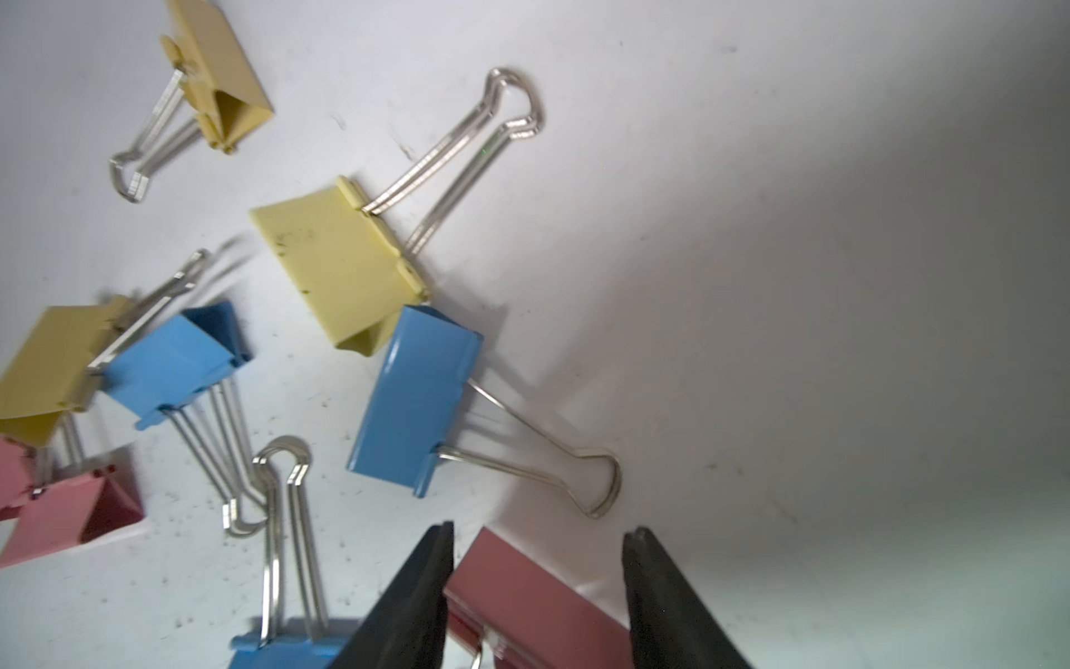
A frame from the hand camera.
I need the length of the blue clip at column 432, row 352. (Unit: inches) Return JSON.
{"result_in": 2.0}

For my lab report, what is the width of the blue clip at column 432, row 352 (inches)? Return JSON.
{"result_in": 1.0}

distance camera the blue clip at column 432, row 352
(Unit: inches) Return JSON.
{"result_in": 4.5}

